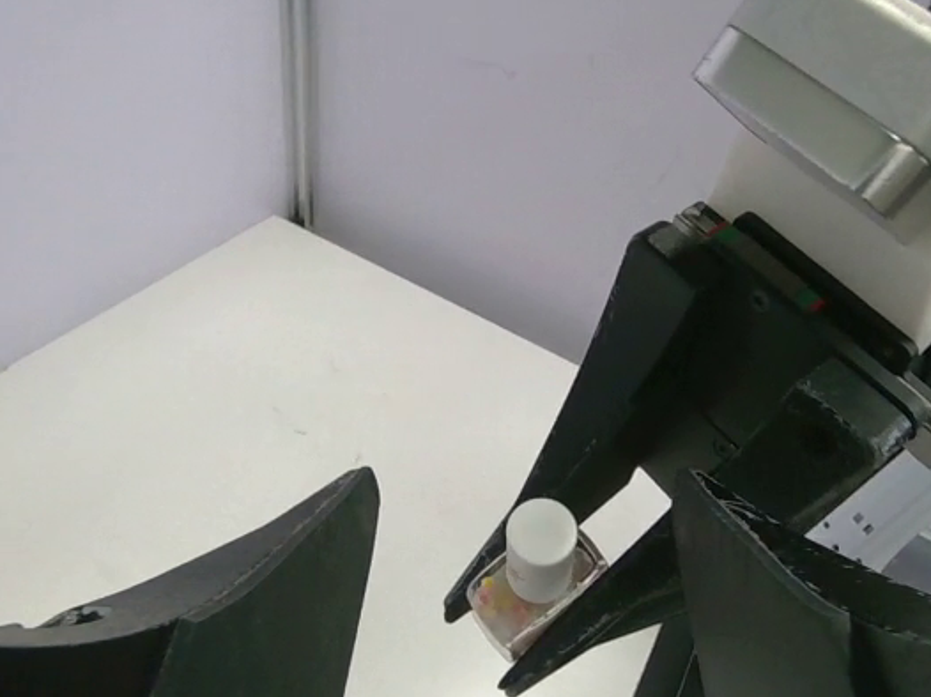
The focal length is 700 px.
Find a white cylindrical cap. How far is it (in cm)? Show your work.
Position in the image: (540, 529)
Edges: (507, 551), (574, 551)
Span in pixels = 574 - 507 = 67 px
Physical span ≈ 1.6 cm
Depth = focal length · physical span / span in pixels = 700 · 1.6 / 67 = 16.7 cm
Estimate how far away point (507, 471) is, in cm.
74.4
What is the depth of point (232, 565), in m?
0.093
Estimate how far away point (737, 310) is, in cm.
15.5
